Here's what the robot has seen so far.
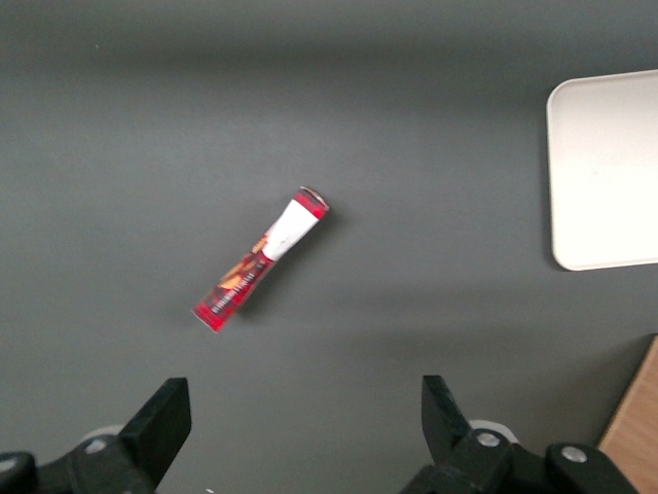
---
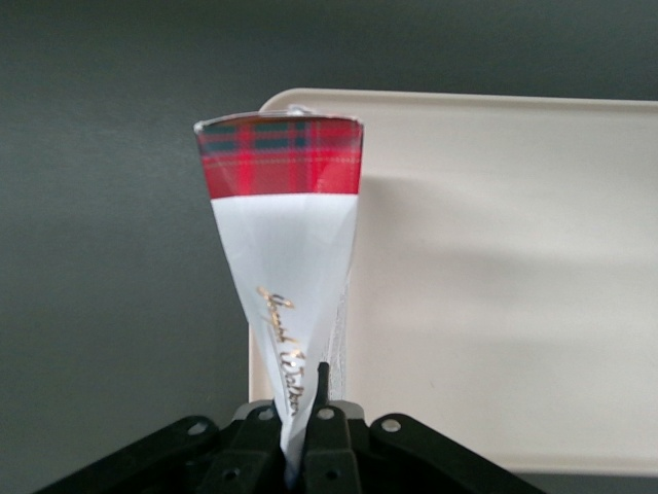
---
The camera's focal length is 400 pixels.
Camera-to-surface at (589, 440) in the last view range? 301 mm.
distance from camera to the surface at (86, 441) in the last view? 302 mm.
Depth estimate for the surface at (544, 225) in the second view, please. 280 mm.
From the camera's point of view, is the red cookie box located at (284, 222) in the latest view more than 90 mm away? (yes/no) Yes.
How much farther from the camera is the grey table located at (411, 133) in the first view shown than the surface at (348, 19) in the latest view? 301 mm.
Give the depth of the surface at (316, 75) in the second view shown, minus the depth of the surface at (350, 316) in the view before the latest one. -329 mm.
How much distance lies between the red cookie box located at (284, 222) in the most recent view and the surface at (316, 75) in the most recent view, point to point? 181 mm.
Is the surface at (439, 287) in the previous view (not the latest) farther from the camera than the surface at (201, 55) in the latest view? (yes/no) Yes.
